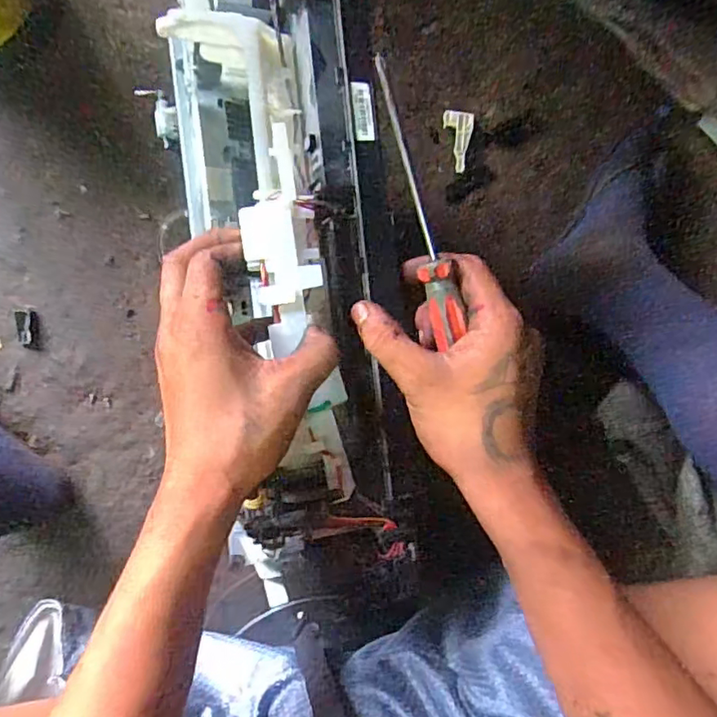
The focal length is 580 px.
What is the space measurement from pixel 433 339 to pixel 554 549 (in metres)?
0.131

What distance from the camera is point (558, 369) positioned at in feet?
2.352

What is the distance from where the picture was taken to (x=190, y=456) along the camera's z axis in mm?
278

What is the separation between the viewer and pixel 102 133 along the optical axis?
0.635 meters

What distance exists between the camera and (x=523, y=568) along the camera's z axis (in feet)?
0.981

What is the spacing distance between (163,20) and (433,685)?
0.456 m

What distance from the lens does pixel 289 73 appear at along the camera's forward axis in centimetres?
35.5

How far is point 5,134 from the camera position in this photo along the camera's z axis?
2.015 ft

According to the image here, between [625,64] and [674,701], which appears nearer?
[674,701]

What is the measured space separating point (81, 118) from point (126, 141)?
0.051 meters

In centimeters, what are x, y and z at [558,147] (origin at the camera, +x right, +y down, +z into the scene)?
(24.8, -26.1, 71.2)

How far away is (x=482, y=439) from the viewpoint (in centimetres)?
30.0

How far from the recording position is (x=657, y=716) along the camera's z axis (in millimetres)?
268

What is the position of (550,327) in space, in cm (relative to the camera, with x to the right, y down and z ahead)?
(23.9, -3.8, 71.6)

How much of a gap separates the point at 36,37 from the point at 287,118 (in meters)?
0.442

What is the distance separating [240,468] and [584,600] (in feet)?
0.595

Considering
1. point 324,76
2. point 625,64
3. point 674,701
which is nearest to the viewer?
point 674,701

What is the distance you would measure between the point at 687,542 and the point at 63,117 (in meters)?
0.789

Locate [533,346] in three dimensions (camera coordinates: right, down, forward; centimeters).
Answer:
(22.3, -1.5, 73.4)

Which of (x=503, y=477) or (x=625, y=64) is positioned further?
(x=625, y=64)

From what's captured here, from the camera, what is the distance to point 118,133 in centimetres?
63.9

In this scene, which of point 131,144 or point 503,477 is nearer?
point 503,477

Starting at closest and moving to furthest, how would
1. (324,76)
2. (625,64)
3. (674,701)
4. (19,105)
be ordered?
(674,701)
(324,76)
(19,105)
(625,64)
